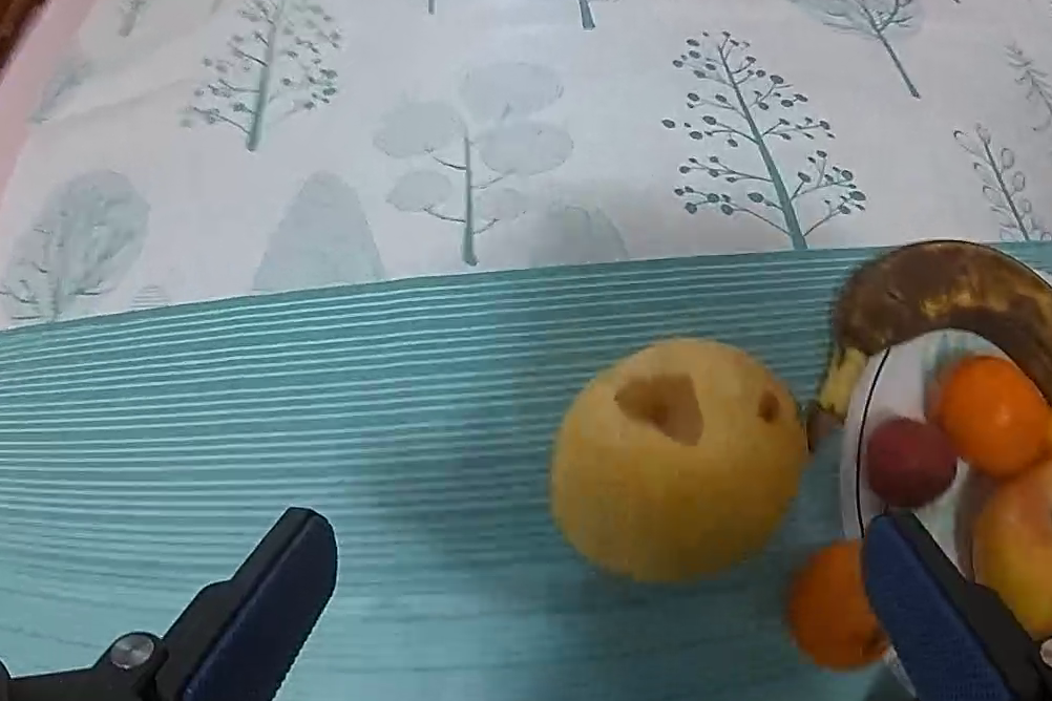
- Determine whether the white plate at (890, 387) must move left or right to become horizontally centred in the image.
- left
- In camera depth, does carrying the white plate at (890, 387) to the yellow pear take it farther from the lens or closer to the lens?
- closer
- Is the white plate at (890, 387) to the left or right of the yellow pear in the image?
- right
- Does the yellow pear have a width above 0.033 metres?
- yes
